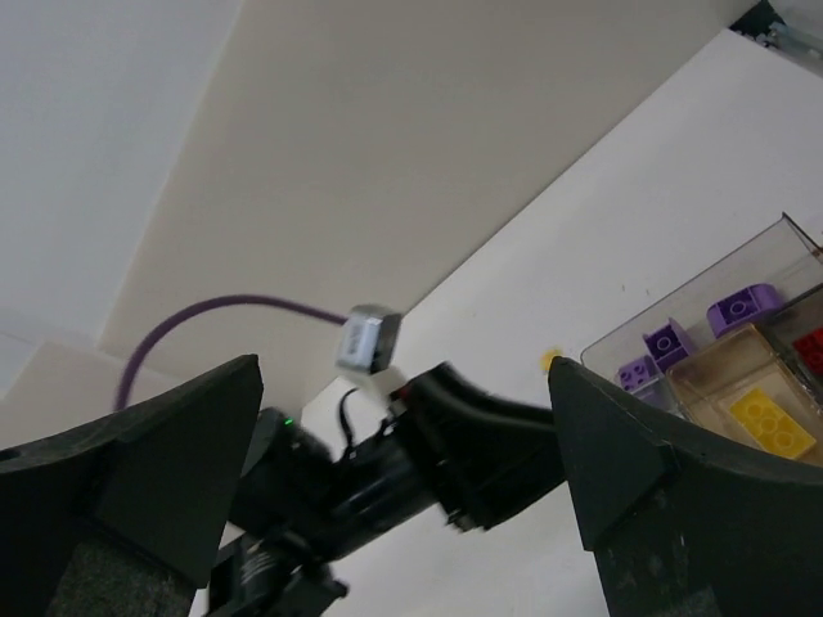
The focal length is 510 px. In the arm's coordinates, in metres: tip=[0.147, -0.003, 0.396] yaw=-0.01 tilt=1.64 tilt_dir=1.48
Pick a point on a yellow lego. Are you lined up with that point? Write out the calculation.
Yellow lego: pixel (767, 423)
Where the gripper would land if it went straight down: right of the picture
Error right in the picture ~ 0.002 m
Error up in the picture ~ 0.130 m
Picture right, in the arm's axes = (cos(yaw), sin(yaw)) = (cos(-0.01), sin(-0.01)) = (1.000, -0.010)
Picture up, in the arm's axes = (-sin(yaw), cos(yaw)) = (0.010, 1.000)
Move = error right * picture right + error up * picture up = 0.002 * (1.000, -0.010) + 0.130 * (0.010, 1.000) = (0.003, 0.130) m
Goal = tip + move = (0.147, -0.003) + (0.003, 0.130) = (0.150, 0.127) m
Distance to move = sqrt(0.003**2 + 0.130**2) = 0.130 m
Lined up (within 0.02 m)? 0.130 >= 0.02, so no
